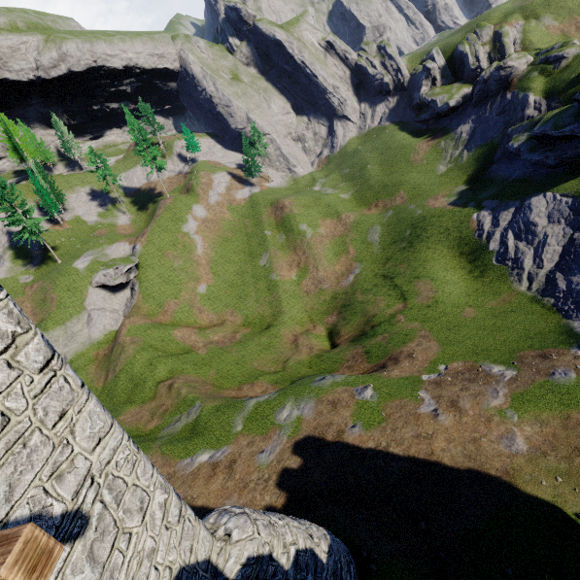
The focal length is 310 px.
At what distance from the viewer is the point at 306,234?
54.0 meters

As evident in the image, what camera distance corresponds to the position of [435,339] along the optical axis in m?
31.3

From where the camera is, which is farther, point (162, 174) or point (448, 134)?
point (162, 174)

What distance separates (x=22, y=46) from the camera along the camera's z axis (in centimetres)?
6022

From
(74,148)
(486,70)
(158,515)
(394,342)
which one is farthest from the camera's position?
(74,148)

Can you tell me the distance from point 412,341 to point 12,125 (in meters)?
80.1

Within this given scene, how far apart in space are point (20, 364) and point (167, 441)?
2580 centimetres

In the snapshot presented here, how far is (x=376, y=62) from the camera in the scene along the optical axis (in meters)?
68.5

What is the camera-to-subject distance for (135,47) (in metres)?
68.8

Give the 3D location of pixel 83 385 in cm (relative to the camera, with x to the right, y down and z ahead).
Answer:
(-404, 186, 608)

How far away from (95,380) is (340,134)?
6890cm

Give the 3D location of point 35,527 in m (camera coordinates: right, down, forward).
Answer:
(-1.66, 1.55, 2.02)

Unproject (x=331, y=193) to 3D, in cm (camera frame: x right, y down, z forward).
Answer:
(838, -1920, 6248)

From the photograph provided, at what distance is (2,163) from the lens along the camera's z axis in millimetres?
67814

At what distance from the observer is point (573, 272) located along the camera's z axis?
30.1 meters

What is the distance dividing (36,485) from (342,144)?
7889 cm

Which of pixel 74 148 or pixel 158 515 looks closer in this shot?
pixel 158 515

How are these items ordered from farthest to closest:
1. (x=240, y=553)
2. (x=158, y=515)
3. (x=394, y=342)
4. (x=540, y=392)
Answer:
(x=394, y=342), (x=540, y=392), (x=240, y=553), (x=158, y=515)

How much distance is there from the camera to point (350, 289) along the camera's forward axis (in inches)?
1792

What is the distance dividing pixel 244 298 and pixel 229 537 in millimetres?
41710

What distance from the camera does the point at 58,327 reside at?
4431 cm

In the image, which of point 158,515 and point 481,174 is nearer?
point 158,515

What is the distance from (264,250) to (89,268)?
2826 centimetres
